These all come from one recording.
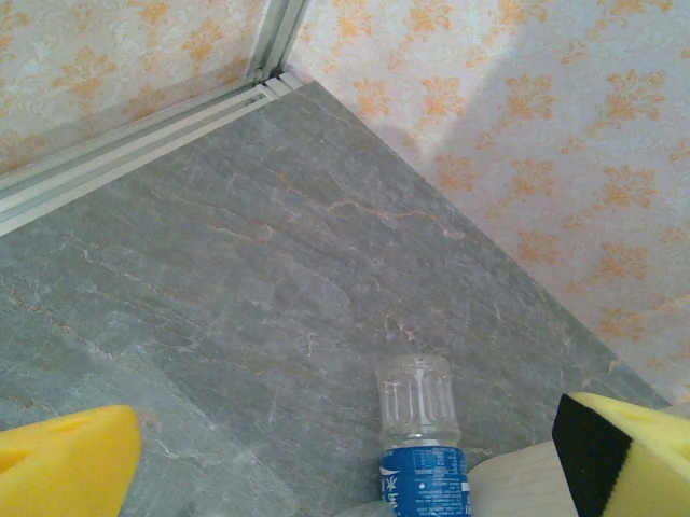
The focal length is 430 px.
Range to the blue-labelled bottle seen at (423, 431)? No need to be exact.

Close to 0.32 meters.

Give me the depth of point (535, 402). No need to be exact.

That's 0.45 meters.

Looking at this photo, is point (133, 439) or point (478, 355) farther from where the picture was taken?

Point (478, 355) is the farther one.

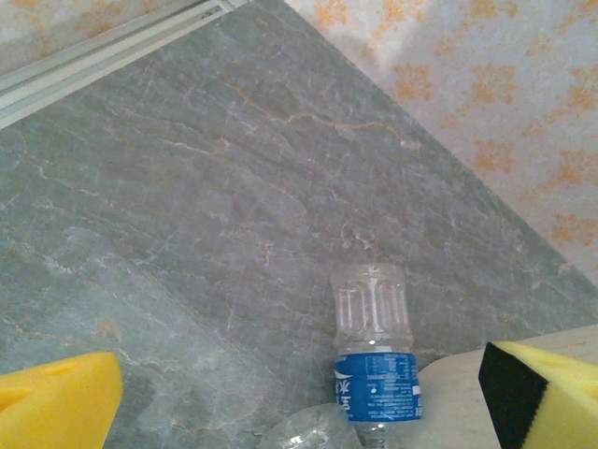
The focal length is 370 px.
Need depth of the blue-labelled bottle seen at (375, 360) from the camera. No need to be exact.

It's 0.27 meters away.

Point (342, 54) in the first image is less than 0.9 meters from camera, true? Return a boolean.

true

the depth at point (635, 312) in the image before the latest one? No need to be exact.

Approximately 0.52 meters.

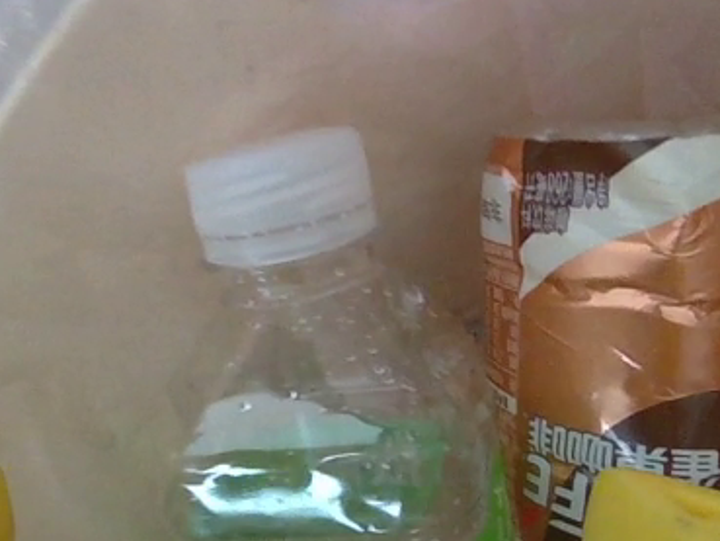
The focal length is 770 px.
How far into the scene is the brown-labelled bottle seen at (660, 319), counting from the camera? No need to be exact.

I'd estimate 0.13 meters.

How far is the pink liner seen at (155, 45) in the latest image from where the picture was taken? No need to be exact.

Looks like 0.11 meters.

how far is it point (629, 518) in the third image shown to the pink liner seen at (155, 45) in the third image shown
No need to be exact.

approx 0.09 meters

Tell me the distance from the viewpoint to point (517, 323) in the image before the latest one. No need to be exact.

It's about 0.42 meters away.

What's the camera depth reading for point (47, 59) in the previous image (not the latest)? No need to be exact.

Maybe 0.37 meters.

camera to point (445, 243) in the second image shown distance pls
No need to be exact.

Looks like 0.43 meters.

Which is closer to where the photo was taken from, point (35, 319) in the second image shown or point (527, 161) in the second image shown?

Point (35, 319) in the second image shown, by the look of it.

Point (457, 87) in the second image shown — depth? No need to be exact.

About 0.44 meters.

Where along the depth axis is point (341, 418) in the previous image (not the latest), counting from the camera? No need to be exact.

0.25 meters from the camera.

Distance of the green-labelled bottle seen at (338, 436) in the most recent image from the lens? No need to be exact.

Maybe 0.13 meters.

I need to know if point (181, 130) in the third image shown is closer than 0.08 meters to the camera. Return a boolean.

false

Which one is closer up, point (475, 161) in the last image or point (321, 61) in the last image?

Point (321, 61) in the last image is nearer the lens.

